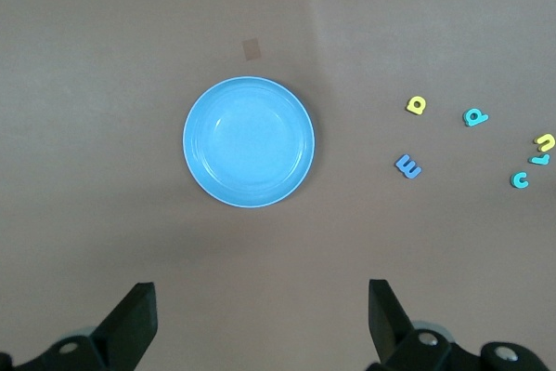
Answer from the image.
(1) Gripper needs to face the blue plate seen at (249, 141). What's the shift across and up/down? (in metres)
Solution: left 0.049 meters, then up 0.043 meters
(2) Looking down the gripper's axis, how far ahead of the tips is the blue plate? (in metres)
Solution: 0.401 meters
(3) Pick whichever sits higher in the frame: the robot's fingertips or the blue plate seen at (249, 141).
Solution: the blue plate seen at (249, 141)
